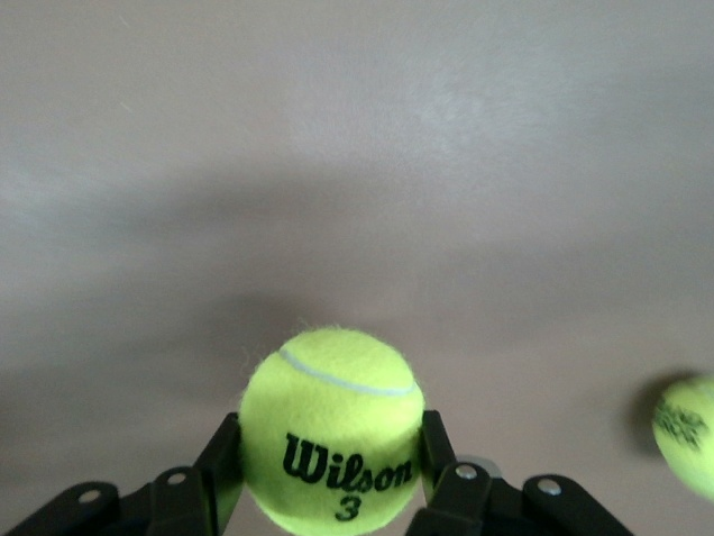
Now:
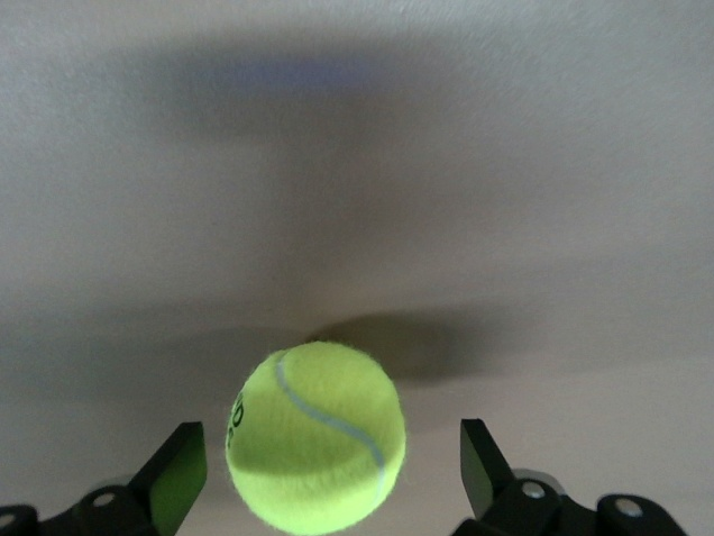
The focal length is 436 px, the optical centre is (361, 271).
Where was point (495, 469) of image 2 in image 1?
on the gripper
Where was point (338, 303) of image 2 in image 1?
[695, 357]
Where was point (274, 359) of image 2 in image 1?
[687, 391]
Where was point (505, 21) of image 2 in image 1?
out of view
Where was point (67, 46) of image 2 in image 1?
[579, 221]
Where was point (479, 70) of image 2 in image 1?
out of view
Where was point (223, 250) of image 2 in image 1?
[633, 327]
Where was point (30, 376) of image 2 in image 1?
[474, 429]
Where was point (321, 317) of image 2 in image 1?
[683, 367]
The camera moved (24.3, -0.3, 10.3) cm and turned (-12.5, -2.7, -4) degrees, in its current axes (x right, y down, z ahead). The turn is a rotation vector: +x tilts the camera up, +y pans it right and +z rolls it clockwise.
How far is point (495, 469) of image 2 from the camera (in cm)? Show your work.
Same point in image 1: it moves with the camera, so can't triangulate
Estimated depth ≈ 11.7 cm
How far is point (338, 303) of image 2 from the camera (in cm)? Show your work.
Same point in image 1: (695, 357)
Lens distortion: small
Corrected for the turn = (695, 357) rotated by (12.5, 2.7, 4) degrees = (716, 286)
Shift in x = 716 - 338 = 378 px
Pixels from centre = 716 - 361 = 355 px
Depth = (focal length × move right - pixels from centre × move ahead) / shift = (436 × 24.3 - 355 × 10.3) / 378 = (10594.8 - 3656.5) / 378 = 6938.3 / 378 = 18.4 cm
